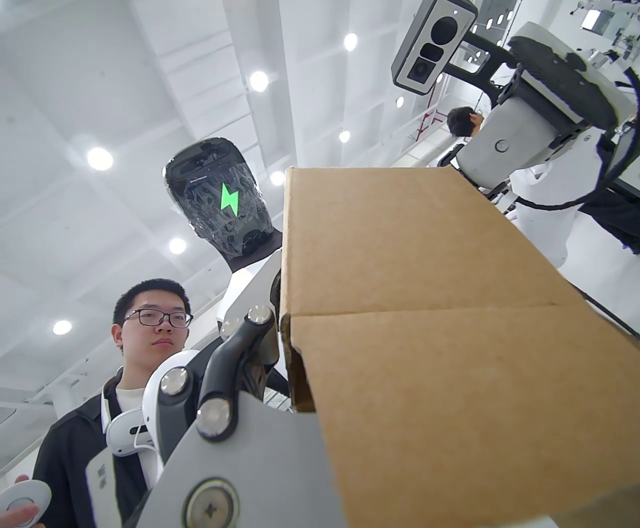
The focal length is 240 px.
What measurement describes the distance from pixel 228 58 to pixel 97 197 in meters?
2.455

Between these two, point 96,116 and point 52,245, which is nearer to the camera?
point 96,116

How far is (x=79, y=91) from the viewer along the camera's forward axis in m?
2.352

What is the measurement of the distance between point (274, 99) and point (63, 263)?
377.6cm

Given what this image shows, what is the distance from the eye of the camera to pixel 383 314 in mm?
55

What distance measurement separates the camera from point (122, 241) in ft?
11.312

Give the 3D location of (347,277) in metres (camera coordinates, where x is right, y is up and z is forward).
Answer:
(0.010, -0.005, 0.064)

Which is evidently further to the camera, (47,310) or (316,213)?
(47,310)

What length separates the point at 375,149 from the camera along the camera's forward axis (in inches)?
200.68

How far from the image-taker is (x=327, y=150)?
4.382 metres

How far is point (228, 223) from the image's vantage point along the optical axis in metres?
0.443

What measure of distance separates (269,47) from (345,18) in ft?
4.091

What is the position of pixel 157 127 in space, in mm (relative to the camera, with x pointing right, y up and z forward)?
(-1922, 1631, 2960)

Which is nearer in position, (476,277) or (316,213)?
(476,277)

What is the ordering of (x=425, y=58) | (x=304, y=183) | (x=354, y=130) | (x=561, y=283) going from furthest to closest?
1. (x=354, y=130)
2. (x=425, y=58)
3. (x=304, y=183)
4. (x=561, y=283)

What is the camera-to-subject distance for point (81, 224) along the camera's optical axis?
9.955 feet

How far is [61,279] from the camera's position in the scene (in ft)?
10.490

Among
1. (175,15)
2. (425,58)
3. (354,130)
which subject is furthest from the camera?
(354,130)

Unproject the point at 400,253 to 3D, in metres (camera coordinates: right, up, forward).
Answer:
(0.026, 0.001, 0.068)

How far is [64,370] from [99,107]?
4252mm

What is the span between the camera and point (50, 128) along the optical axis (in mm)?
2365

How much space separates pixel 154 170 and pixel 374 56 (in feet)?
13.074

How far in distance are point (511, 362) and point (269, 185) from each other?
4454 mm
